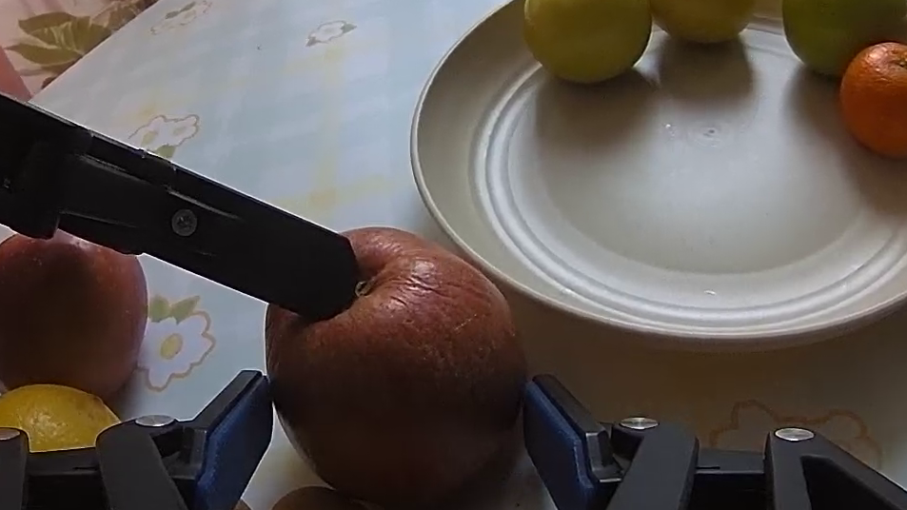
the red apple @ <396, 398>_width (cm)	5.2
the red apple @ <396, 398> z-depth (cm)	12.7
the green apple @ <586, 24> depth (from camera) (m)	0.240
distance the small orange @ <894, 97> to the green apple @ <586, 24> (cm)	11.0
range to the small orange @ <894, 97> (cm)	17.7
